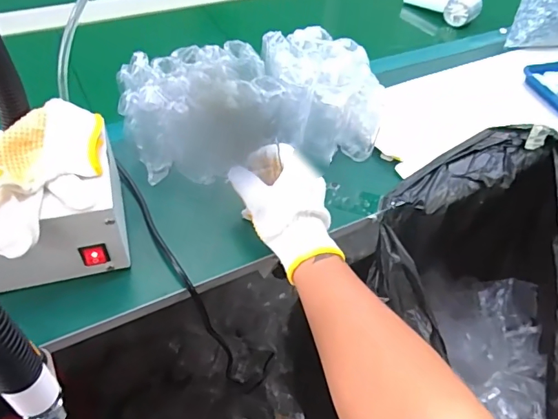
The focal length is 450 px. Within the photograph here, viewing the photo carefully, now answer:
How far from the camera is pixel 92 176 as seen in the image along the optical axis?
0.42 meters

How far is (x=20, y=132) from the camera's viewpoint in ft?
1.36

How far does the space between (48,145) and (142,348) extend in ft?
2.35

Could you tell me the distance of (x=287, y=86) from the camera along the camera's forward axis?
57.0cm

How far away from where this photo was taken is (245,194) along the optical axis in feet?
1.58

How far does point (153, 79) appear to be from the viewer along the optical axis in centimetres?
54.9

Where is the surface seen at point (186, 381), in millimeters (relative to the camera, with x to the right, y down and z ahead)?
(-215, 397, 1042)

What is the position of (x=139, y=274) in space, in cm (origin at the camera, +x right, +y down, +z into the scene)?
(-15.2, 7.1, 48.9)

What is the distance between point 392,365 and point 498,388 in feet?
1.75

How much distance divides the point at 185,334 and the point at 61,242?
695 millimetres

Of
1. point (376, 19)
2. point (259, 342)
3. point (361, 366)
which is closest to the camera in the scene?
point (361, 366)

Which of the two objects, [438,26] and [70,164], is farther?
[438,26]

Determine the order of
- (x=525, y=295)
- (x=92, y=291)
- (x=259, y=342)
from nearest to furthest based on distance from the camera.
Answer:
(x=92, y=291) < (x=525, y=295) < (x=259, y=342)

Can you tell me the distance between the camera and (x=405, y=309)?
580mm

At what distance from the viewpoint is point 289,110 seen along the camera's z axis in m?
0.59

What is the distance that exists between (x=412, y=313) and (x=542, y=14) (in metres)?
0.64

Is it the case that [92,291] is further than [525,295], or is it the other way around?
[525,295]

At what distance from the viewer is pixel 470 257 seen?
857 mm

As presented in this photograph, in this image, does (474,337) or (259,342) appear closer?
(474,337)

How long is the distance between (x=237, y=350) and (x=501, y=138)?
756 millimetres

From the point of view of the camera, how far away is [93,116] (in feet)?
1.49

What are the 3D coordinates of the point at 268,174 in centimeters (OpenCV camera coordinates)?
(-1.1, -3.8, 48.9)

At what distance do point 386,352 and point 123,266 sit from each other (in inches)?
11.48
